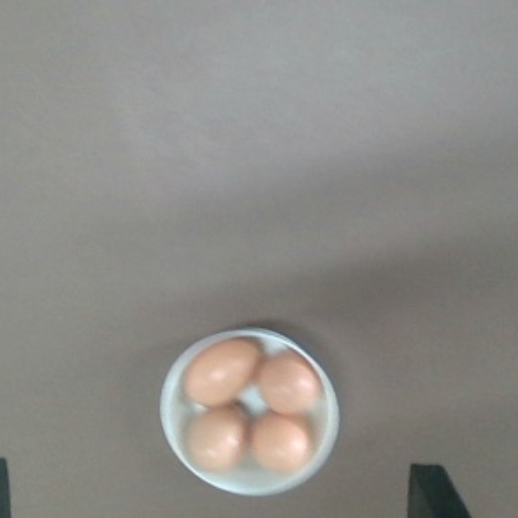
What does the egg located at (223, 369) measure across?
38 millimetres
